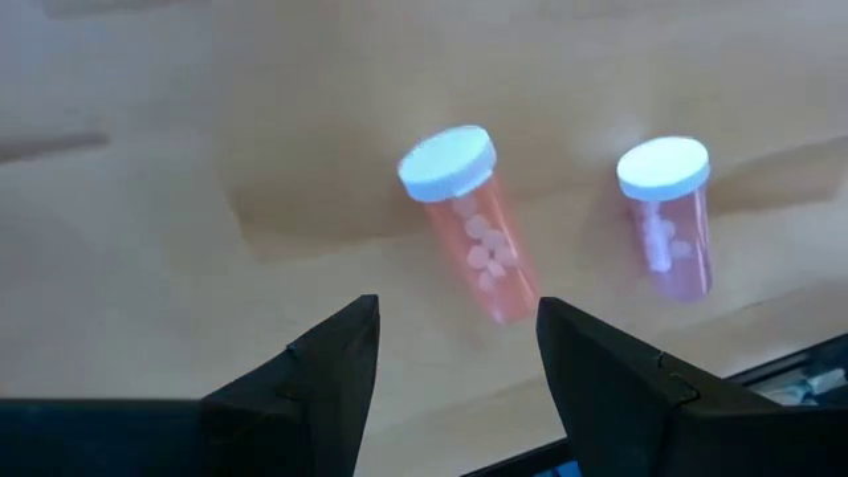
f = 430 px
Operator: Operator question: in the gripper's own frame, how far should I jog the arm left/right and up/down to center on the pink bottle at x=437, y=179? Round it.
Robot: 1cm left; 3cm up.
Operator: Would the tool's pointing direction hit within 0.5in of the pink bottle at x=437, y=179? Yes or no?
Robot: No.
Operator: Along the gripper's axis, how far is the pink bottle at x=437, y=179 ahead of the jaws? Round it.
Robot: 4cm.
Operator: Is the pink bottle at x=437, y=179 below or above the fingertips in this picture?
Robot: Above.
